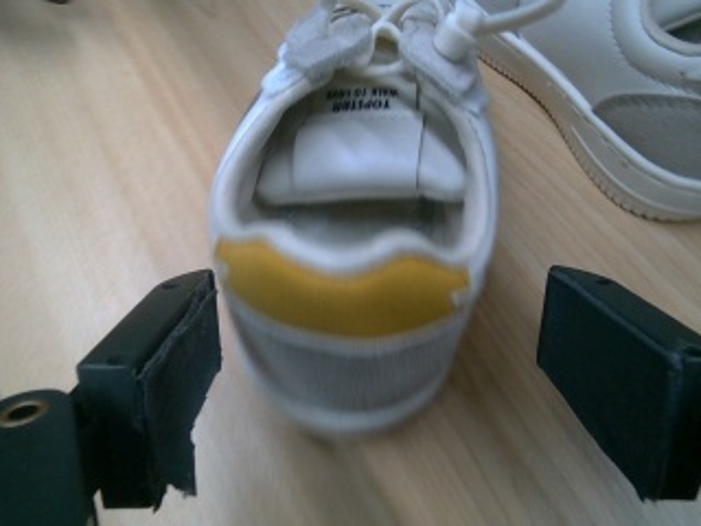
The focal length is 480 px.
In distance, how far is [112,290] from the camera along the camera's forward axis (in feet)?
0.51

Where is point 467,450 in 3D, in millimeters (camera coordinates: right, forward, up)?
(33, 134, -52)

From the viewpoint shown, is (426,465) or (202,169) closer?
(426,465)

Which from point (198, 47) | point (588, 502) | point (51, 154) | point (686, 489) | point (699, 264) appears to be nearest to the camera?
point (686, 489)

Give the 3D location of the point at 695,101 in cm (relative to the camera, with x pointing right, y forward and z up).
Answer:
(9.5, 13.2, 4.5)

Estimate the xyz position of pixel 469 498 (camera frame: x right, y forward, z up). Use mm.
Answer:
(32, 128, -63)

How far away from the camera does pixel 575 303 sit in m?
0.09

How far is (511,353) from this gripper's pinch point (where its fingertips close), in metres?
0.06

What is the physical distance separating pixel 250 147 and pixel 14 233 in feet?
0.41

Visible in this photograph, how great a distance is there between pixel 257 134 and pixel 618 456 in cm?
8.3

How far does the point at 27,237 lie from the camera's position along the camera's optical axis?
164 millimetres

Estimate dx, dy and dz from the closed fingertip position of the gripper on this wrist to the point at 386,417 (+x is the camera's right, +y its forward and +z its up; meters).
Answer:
(0.003, 0.018, -0.036)

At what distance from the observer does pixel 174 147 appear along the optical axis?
0.596 feet

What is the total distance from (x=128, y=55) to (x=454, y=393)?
0.19 metres

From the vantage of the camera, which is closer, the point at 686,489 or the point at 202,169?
the point at 686,489

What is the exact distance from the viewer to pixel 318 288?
3.21 inches

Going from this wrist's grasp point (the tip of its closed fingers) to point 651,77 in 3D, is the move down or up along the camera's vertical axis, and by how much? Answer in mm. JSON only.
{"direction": "up", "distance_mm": 60}

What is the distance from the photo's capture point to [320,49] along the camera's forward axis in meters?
0.09

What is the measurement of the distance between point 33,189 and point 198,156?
0.203 ft

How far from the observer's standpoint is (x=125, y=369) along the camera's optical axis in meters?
0.06

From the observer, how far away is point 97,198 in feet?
0.56

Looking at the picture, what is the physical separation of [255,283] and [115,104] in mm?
150

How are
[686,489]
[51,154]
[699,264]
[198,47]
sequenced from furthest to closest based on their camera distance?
[198,47] > [51,154] > [699,264] > [686,489]

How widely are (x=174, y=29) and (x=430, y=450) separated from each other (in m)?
0.20

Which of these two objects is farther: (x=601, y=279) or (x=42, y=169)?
(x=42, y=169)

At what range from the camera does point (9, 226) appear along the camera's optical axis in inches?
6.56

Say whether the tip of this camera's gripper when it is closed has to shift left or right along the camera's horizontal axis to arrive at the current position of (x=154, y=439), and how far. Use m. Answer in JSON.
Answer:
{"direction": "left", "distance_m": 0.034}
